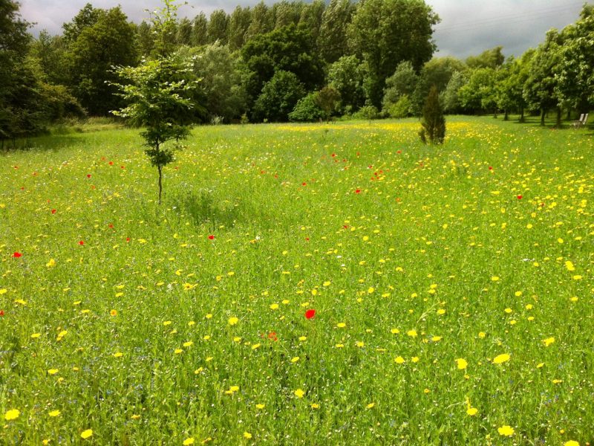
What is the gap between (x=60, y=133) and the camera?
29.5 meters

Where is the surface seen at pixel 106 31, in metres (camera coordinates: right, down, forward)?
(-22.60, -22.69, 43.19)

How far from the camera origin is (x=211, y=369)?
129 inches

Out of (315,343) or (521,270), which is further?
(521,270)

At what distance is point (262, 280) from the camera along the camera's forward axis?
5125 mm

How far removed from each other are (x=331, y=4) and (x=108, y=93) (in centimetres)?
5398

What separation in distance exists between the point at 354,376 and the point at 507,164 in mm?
10794

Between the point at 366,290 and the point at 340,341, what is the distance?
1.14 meters

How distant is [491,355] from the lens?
332cm

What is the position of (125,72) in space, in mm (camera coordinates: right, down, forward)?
(-3901, -3412, 8258)

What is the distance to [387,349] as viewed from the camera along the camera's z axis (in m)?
3.51

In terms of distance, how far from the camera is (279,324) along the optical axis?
12.9 ft

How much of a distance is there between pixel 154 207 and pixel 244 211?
87.3 inches

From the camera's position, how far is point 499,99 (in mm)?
45094

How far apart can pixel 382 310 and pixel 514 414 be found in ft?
5.34

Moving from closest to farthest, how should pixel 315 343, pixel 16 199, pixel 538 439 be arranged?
pixel 538 439 < pixel 315 343 < pixel 16 199

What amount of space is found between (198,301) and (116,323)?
2.98 ft

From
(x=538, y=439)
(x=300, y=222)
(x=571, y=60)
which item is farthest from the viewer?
(x=571, y=60)

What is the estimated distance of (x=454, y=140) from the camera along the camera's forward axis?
16.5 meters

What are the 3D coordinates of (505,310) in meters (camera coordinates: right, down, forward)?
(2.18, 0.92, 3.82)

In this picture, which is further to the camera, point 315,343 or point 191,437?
point 315,343

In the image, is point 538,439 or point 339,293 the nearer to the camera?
point 538,439

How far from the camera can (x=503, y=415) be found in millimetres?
2578
